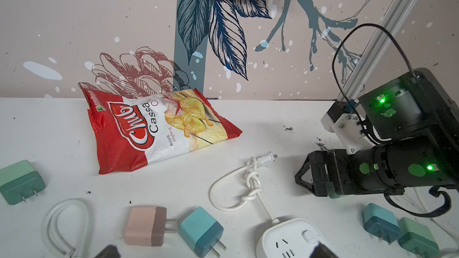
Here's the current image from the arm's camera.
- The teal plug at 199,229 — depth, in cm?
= 26.4
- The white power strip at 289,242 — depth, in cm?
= 27.0
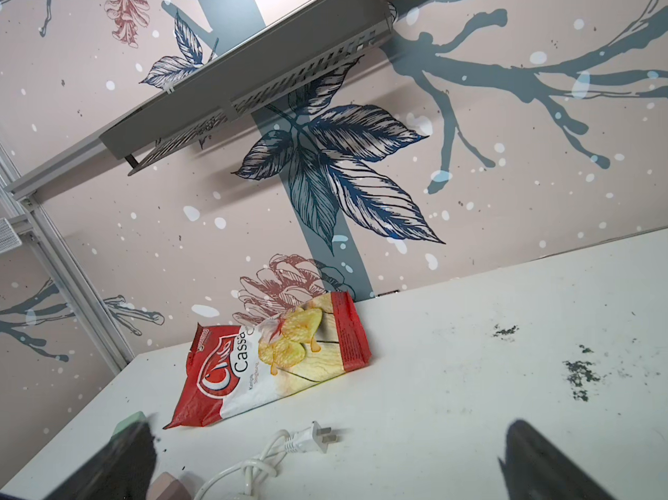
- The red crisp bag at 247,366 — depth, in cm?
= 50.6
